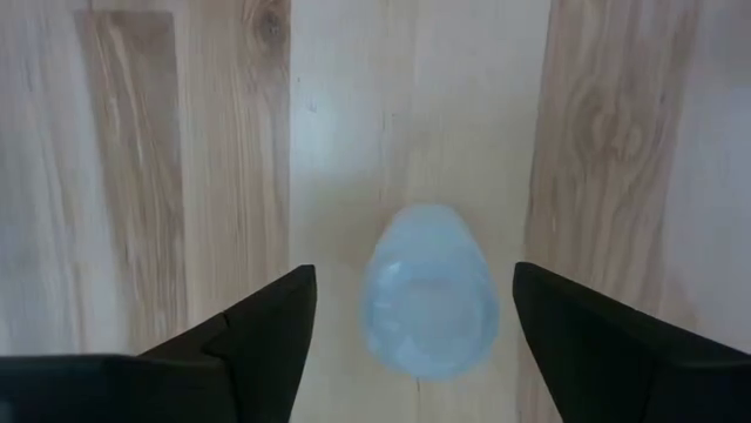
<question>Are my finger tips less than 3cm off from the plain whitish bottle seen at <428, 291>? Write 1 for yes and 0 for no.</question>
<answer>1</answer>
